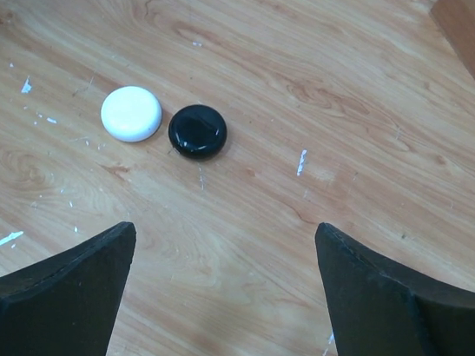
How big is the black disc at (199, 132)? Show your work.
Real size ≈ 4.8 cm
Edges: (168, 132), (227, 132)
Size in pixels = 227 − 168 = 59 px
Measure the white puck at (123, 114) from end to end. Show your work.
Real size ≈ 4.9 cm
Edges: (101, 114), (161, 114)
Size in pixels = 161 − 101 = 60 px
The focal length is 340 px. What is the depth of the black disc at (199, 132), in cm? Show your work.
Depth = focal length × real size ÷ size in pixels = 340 × 4.8 ÷ 59 = 27.7 cm
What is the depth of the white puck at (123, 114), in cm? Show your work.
Depth = focal length × real size ÷ size in pixels = 340 × 4.9 ÷ 60 = 27.8 cm
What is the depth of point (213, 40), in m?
0.335
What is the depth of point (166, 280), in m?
0.256
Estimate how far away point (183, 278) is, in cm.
25.8
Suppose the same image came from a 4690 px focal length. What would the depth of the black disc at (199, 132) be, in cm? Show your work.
Depth = focal length × real size ÷ size in pixels = 4690 × 4.8 ÷ 59 = 381.6 cm
